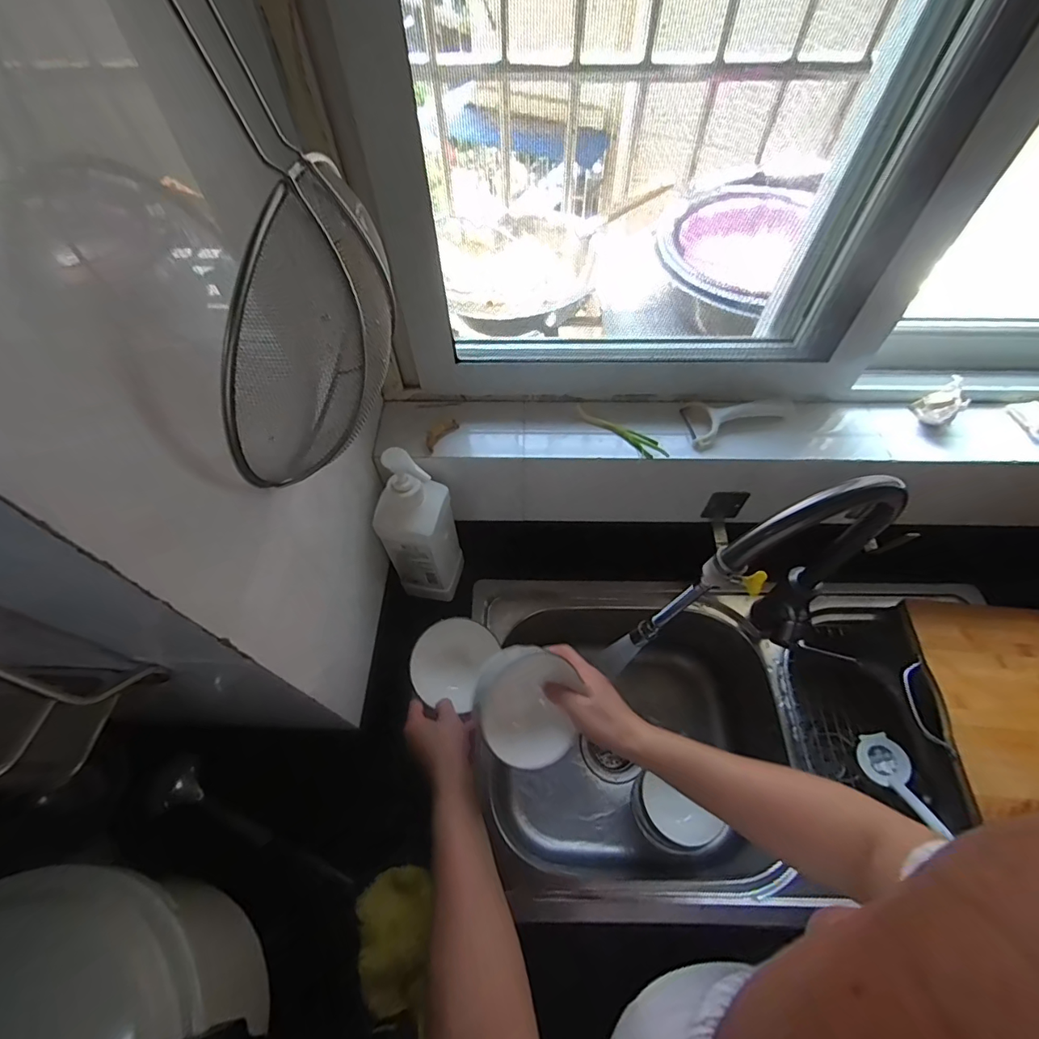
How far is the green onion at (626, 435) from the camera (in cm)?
61.7
